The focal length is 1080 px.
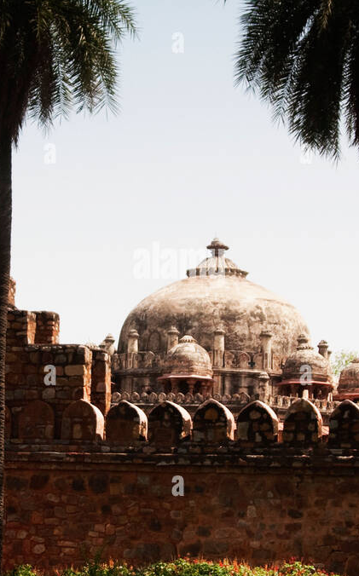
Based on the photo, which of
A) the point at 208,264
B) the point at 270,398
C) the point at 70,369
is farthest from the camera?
the point at 208,264

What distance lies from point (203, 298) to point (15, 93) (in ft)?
110

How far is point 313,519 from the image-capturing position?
52.2ft

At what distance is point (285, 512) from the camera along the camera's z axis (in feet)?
52.6

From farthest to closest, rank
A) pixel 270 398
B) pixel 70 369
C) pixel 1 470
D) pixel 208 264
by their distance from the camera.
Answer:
1. pixel 208 264
2. pixel 270 398
3. pixel 70 369
4. pixel 1 470

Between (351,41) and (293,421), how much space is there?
563 cm

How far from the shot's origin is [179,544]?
642 inches

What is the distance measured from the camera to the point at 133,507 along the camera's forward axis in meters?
16.6

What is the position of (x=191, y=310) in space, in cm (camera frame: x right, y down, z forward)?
(52, 99, 4749)

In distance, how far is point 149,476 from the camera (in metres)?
16.6

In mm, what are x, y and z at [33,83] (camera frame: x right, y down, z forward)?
(-2050, -2868, 15289)

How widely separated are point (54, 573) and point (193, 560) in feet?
7.33

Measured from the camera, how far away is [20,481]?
17.0 metres

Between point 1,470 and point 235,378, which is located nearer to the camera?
point 1,470

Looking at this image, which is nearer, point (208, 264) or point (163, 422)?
point (163, 422)

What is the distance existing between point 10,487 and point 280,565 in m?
4.42

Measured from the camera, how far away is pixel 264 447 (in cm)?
1629

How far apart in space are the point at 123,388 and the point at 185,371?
503 centimetres

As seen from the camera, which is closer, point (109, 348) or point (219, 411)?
point (219, 411)

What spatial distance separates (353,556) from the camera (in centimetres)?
1573

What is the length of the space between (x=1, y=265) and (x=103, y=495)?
4123 mm

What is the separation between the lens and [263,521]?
16.1 metres

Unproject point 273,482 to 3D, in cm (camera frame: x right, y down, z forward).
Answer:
(140, 291, 1616)
